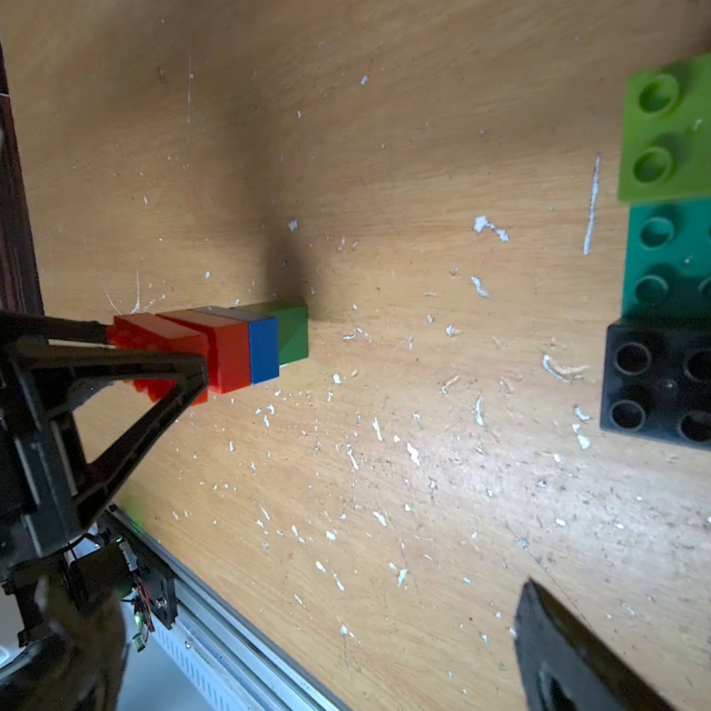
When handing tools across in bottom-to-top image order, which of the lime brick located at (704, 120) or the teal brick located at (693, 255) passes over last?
the lime brick
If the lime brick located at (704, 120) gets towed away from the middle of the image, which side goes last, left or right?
left
